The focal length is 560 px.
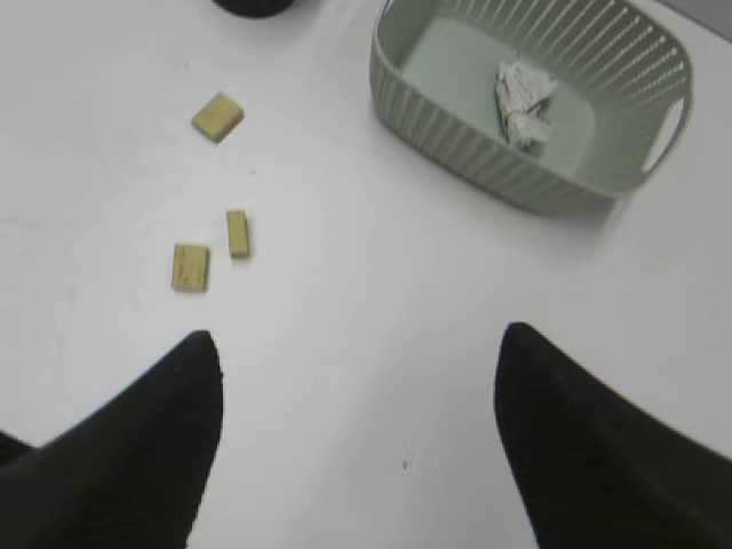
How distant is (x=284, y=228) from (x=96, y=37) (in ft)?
0.633

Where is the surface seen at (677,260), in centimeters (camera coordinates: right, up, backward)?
(24.5, -0.6, -44.8)

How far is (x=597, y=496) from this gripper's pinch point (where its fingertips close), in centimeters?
5.5

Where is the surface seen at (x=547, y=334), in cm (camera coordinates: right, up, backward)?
(13.2, -6.0, -41.7)

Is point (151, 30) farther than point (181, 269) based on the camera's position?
Yes

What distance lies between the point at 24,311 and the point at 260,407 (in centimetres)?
16.2

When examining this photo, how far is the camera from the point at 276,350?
0.382 m

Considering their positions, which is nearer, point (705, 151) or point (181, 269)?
point (181, 269)

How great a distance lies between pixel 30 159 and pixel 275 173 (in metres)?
0.163

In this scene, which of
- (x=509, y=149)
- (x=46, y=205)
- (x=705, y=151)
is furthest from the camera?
(x=705, y=151)

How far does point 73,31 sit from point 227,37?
0.350 ft

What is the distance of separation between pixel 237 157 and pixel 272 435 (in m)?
0.195

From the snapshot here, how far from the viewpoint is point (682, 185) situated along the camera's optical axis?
0.465 m

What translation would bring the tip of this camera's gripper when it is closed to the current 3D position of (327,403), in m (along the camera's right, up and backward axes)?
(-0.027, -0.076, -0.259)

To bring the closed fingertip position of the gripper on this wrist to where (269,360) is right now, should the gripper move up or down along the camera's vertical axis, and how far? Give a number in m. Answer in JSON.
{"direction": "down", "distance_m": 0.047}

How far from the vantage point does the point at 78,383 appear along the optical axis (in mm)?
359

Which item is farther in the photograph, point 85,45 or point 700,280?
point 700,280

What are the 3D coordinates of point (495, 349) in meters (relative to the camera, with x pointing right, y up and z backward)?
(0.092, -0.070, -0.408)

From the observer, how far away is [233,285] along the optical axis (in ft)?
1.270

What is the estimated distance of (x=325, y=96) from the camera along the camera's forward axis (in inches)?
16.85

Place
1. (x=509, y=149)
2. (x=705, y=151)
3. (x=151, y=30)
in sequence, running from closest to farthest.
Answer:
(x=509, y=149), (x=151, y=30), (x=705, y=151)

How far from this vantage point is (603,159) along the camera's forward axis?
0.433m

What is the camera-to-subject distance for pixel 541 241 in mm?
433

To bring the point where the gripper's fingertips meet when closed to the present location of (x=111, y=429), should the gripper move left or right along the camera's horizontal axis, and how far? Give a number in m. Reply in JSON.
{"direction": "left", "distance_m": 0.035}

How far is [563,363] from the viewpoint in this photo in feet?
0.331

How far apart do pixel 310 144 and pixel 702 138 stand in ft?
1.087

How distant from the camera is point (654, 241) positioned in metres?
0.449
